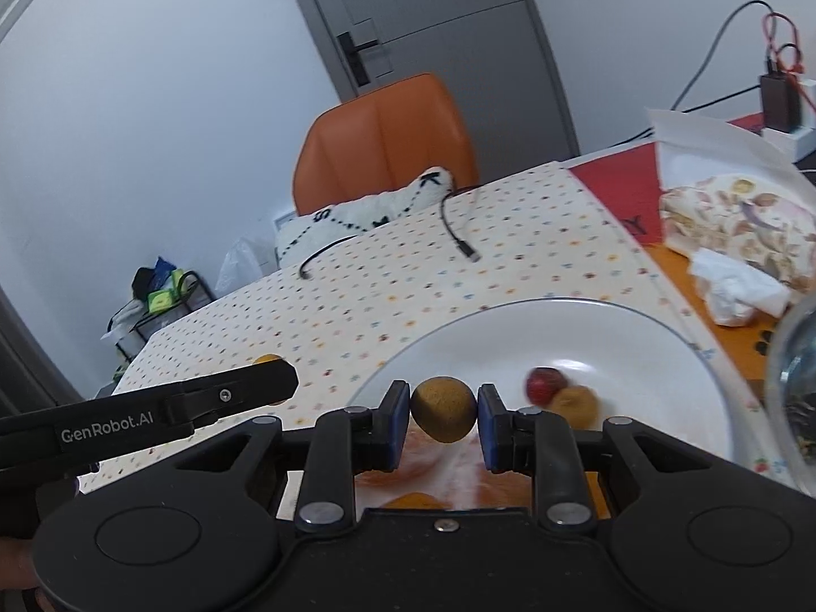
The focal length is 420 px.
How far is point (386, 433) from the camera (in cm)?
10.0
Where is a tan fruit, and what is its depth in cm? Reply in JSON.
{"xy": [574, 406], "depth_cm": 20.0}
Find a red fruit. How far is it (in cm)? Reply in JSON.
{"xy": [545, 386], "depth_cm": 22.0}
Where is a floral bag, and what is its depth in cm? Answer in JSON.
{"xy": [745, 223], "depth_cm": 22.5}
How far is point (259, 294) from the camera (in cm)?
54.5
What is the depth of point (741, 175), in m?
0.230
